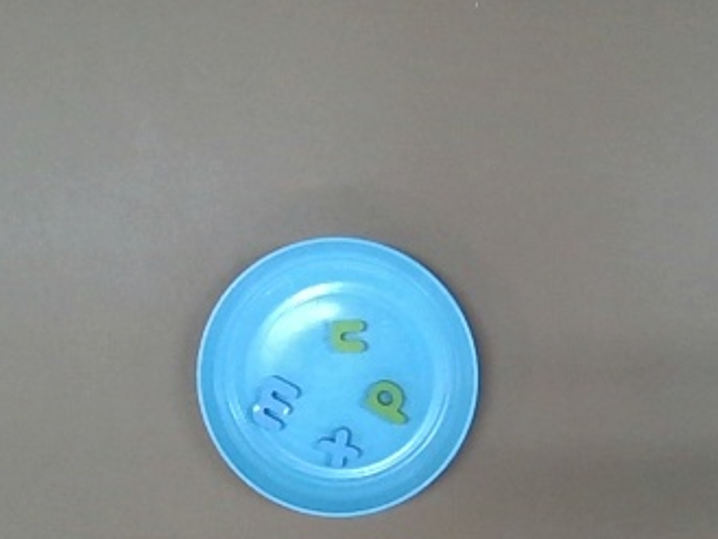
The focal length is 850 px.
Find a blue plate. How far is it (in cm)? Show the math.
Position in the image: (337, 356)
Edges: (197, 377), (476, 377)
Apparent size = 476 - 197 = 279 px
Actual size ≈ 19.9 cm
Depth = focal length · actual size / apparent size = 850 · 19.9 / 279 = 60.6 cm
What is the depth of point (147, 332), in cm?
62.6
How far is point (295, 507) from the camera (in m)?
0.607
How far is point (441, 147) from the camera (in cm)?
61.3
